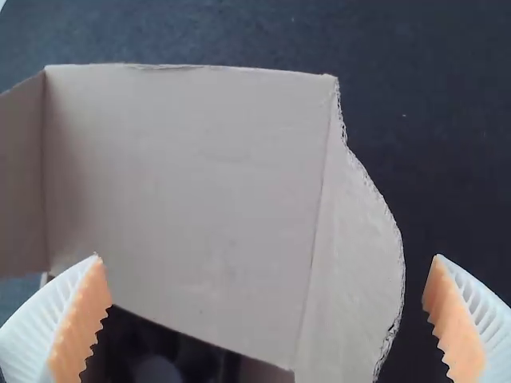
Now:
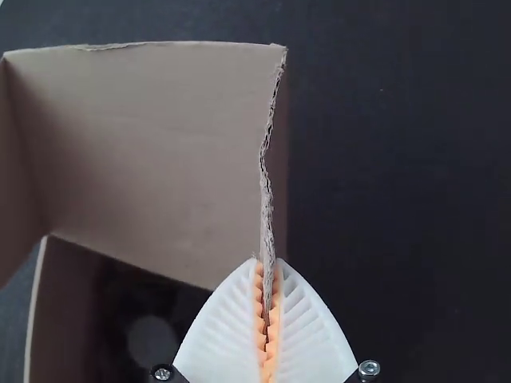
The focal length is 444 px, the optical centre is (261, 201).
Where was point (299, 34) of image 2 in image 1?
[315, 54]
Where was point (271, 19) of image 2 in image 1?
[285, 36]
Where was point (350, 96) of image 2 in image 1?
[368, 125]
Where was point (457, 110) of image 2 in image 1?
[480, 142]
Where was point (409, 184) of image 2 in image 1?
[429, 222]
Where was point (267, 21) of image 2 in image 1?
[280, 38]
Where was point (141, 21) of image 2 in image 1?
[147, 34]
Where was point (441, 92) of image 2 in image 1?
[465, 122]
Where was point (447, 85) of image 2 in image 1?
[471, 114]
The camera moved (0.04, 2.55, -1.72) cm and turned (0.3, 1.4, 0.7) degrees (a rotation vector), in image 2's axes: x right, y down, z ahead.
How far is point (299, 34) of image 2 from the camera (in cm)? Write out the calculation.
Same point in image 1: (315, 54)
Lens distortion: too large to triangulate
Depth by eye: about 33.9 cm
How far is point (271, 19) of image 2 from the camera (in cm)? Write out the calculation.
Same point in image 1: (285, 36)
Lens distortion: too large to triangulate
Depth by eye: about 35.0 cm
